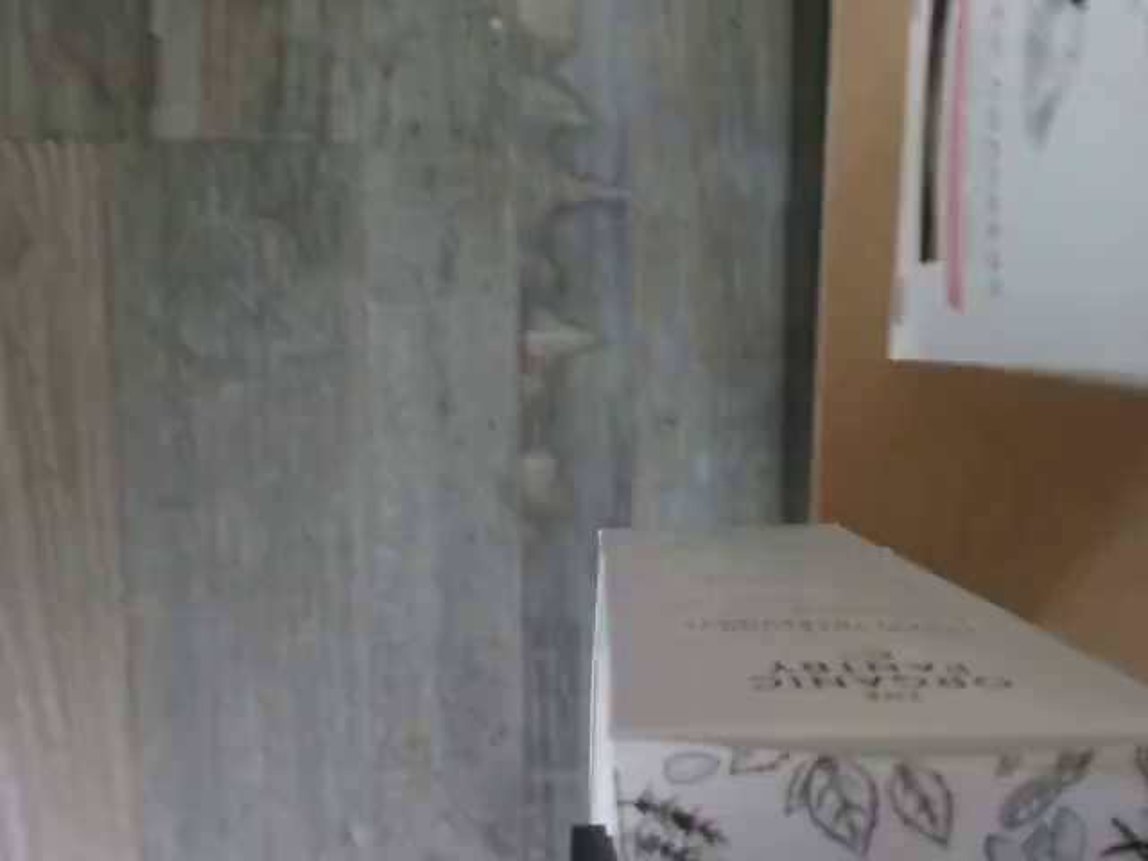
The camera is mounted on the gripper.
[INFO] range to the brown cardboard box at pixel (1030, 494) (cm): 32.0
